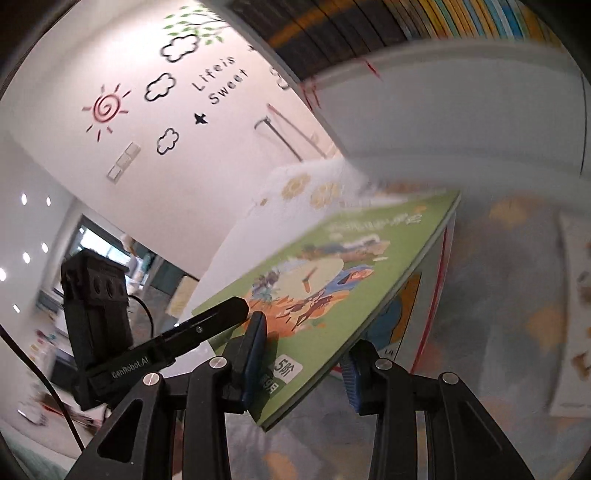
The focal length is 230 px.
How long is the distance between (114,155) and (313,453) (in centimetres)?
152.7

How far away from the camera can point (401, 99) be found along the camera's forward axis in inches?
10.80

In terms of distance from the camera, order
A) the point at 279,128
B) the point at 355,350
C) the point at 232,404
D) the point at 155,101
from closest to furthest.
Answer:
the point at 232,404 → the point at 355,350 → the point at 155,101 → the point at 279,128

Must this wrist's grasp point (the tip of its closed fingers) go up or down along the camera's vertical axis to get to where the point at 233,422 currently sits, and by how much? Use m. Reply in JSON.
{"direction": "down", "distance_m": 0.207}

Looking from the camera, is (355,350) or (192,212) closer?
(355,350)

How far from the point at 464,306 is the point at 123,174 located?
1516 millimetres

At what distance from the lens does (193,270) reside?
4.608 feet

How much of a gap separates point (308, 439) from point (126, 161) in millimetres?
1478

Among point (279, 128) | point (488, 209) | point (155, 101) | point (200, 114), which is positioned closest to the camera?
point (488, 209)

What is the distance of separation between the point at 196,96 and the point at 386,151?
4.515 feet

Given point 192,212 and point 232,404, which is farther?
point 192,212

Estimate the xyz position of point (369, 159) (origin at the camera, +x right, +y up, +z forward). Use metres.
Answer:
(0.143, 0.194, 0.406)

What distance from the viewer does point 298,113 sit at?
156.9 cm

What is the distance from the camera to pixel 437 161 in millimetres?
293

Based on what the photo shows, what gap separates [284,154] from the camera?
62.85 inches

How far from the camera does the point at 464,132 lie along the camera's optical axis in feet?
0.816

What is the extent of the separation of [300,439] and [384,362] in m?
0.210

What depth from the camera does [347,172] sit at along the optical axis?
1.393 ft

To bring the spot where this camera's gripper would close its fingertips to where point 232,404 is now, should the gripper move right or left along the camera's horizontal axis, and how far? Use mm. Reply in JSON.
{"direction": "left", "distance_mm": 24}

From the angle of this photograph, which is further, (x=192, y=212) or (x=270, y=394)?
(x=192, y=212)

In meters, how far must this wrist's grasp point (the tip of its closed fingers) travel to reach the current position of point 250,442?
0.246

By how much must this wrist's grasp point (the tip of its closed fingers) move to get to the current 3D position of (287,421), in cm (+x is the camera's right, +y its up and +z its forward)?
(-1.2, -16.0, 9.5)

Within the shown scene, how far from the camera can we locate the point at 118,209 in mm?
1014

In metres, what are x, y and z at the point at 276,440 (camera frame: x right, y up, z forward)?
(-0.024, -0.225, 0.216)

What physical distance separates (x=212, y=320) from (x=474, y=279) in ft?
0.806

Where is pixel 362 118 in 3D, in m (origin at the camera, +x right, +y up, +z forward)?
(0.124, 0.261, 0.358)

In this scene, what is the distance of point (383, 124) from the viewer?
0.344 m
